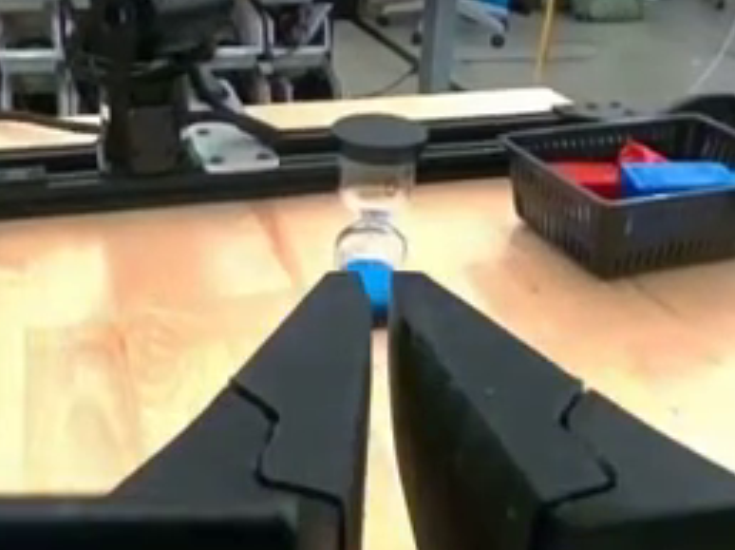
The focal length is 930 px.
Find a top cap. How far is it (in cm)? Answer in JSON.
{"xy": [377, 141], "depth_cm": 43.8}
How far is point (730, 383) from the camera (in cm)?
42.1
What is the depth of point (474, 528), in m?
0.072
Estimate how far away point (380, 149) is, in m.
0.433
